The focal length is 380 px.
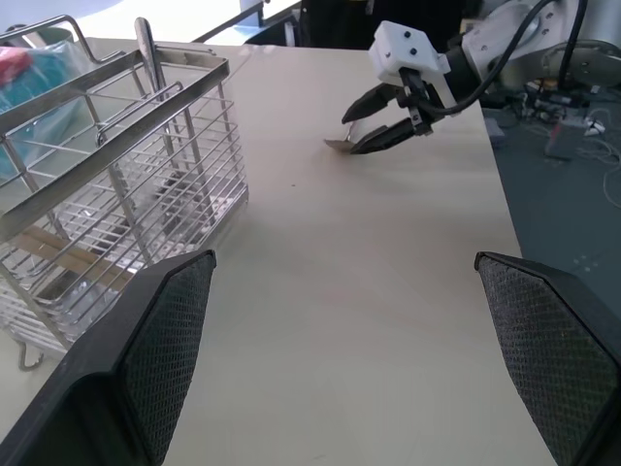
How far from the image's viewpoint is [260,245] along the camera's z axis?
330mm

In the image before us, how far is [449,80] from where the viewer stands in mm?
327

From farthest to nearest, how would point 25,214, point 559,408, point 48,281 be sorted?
point 48,281 → point 25,214 → point 559,408

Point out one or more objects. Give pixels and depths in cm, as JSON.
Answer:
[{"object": "spoon", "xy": [342, 145], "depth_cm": 42.6}]

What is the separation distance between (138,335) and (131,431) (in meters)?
0.015

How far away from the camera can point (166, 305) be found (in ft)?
0.234

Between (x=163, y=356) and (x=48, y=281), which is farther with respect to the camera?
(x=48, y=281)

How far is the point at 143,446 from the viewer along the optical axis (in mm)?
64

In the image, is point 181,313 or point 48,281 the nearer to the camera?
point 181,313

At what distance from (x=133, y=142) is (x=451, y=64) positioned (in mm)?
265

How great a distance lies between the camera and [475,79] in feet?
1.069

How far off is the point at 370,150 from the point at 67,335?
31.4cm

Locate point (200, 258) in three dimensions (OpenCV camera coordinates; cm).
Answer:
(-2.6, 0.5, 9.1)

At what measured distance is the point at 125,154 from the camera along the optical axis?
0.680 ft

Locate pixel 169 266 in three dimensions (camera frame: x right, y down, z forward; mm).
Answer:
(-29, 6, 80)

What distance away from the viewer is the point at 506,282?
8.9 cm

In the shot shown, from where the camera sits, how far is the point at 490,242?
0.328 metres

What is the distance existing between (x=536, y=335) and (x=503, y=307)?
0.014 meters
